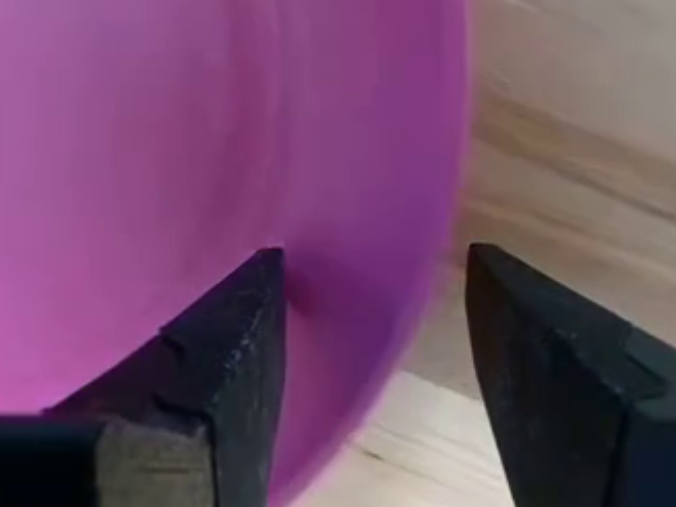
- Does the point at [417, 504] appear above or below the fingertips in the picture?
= below
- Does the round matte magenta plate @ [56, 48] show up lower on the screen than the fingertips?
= no
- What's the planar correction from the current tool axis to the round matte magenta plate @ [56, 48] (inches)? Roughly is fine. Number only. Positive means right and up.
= -2, 1
